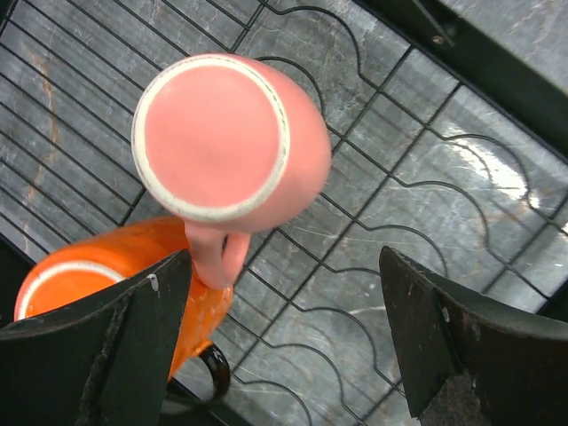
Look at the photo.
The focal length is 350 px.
If the right half of the photo were blacked out, could you still see the orange mug at (x=83, y=268)?

yes

If objects are stored in an array ordered by image column, with index 0 at the left, which gets index 0: the pink mug at (x=232, y=146) or the orange mug at (x=83, y=268)?

the orange mug

